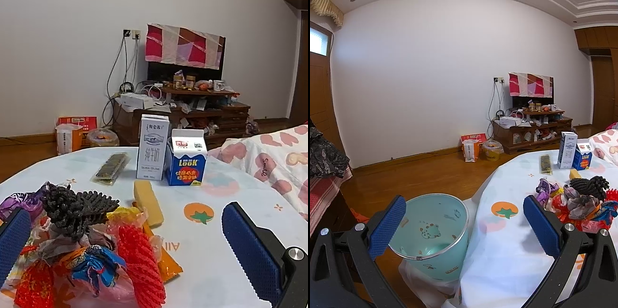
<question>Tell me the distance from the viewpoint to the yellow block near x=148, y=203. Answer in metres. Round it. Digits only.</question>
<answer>0.4</answer>
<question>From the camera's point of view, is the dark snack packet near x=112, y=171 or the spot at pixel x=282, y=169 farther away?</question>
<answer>spot at pixel x=282, y=169</answer>
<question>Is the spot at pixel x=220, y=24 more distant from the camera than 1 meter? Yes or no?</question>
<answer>Yes</answer>
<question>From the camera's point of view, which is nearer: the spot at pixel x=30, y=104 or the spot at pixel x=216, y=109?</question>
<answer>spot at pixel x=30, y=104</answer>
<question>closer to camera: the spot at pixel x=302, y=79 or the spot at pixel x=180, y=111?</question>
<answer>spot at pixel x=180, y=111</answer>
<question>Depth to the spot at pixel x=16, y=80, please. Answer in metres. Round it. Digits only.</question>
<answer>1.8</answer>
